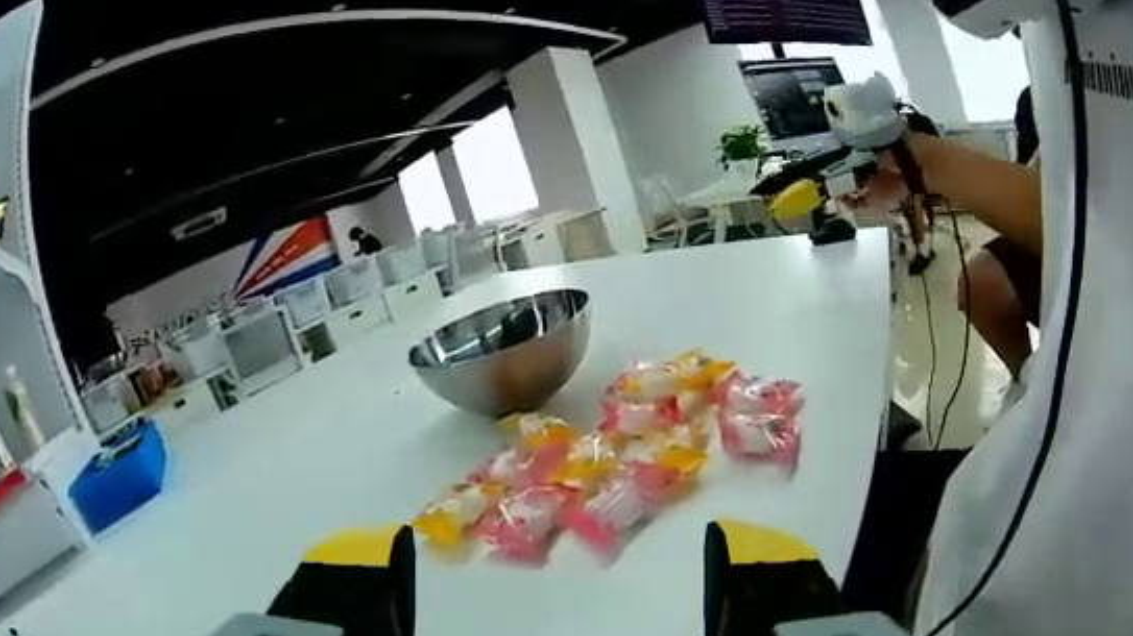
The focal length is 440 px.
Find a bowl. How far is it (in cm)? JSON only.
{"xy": [505, 357], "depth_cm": 36.6}
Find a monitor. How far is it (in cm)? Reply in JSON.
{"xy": [787, 86], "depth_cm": 87.6}
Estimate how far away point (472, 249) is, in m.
2.986
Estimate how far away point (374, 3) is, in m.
2.331
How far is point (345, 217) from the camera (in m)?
5.789
